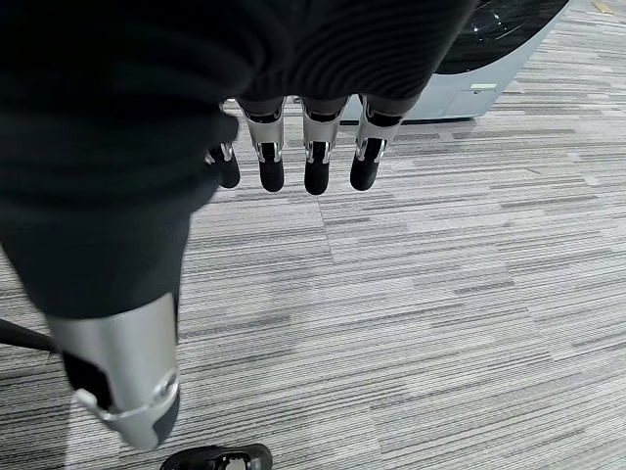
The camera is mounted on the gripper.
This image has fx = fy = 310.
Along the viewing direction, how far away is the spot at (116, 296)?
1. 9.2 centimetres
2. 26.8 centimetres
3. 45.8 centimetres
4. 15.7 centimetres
1
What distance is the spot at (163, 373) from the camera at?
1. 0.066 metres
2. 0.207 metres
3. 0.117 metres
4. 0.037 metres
3
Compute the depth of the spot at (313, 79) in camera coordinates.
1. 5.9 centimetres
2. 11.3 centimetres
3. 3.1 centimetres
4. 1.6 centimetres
2
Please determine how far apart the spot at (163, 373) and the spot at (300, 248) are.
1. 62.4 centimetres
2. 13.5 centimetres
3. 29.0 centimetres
1
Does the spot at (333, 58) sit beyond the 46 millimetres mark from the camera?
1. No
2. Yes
2
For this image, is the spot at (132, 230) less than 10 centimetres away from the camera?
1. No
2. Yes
2
